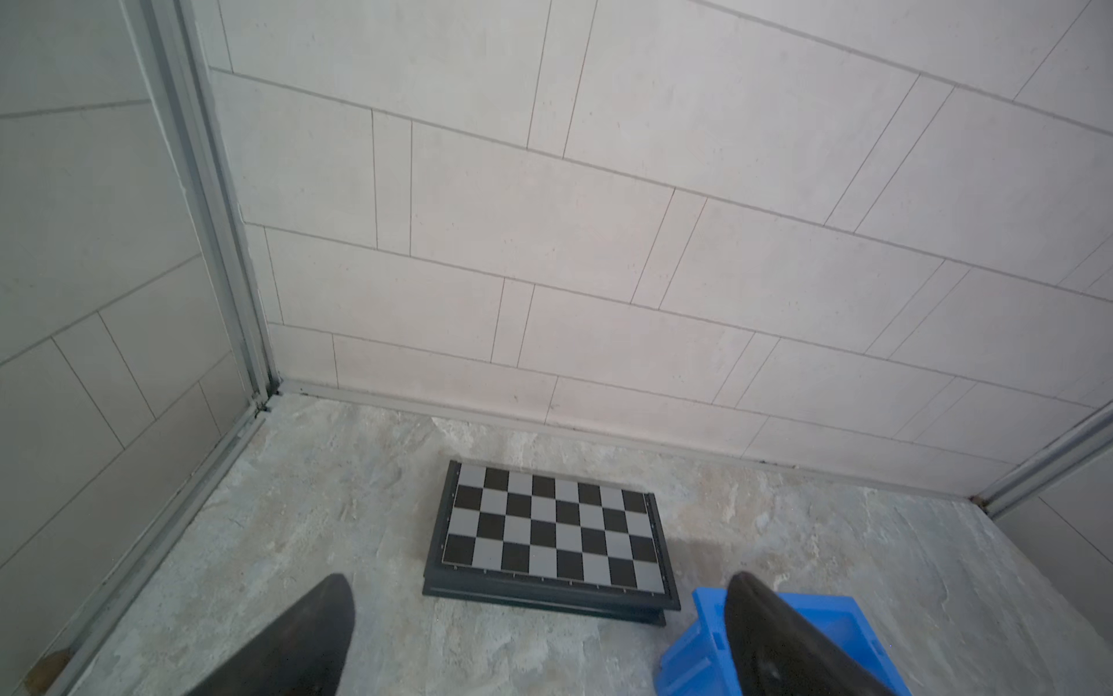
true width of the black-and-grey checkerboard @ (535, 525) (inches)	4.0
